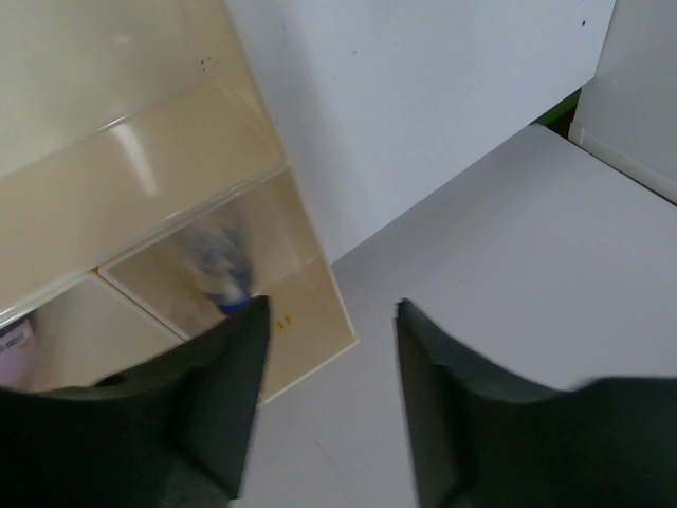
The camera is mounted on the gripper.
Input: Please tell me the depth of the point at (197, 339) as seen from the camera.
Output: 0.101 meters
Input: Please tell me the depth of the point at (307, 90) as seen from the camera.
Output: 0.211 meters
Input: Please tell me the depth of the blurred blue-and-white stick @ (219, 270) as seen from the camera.
Output: 0.265 meters
Input: Please tell me the depth of the point at (409, 192) as seen from the camera.
Output: 0.324 meters
Input: Please tell me the depth of the point at (97, 133) as seen from the camera.
Output: 0.167 meters
